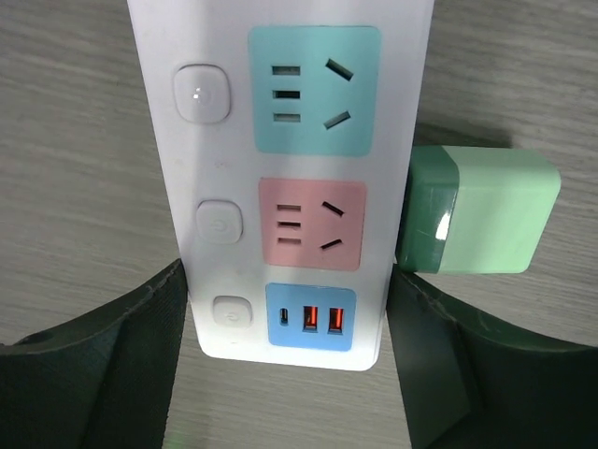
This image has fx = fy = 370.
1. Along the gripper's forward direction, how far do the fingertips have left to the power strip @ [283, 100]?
0.008 meters
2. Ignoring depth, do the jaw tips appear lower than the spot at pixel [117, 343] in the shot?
no
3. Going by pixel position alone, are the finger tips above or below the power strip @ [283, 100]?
below
